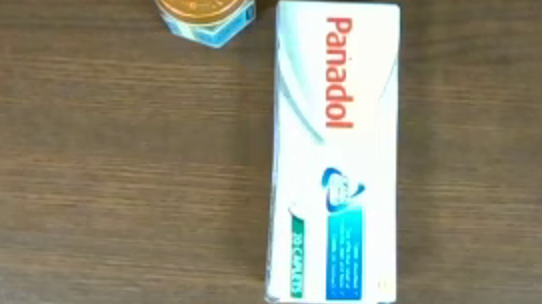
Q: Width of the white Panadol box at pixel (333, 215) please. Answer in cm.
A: Around 5 cm.
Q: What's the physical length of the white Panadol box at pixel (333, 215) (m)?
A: Around 0.12 m.
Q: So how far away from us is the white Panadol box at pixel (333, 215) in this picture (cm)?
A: Around 25 cm.
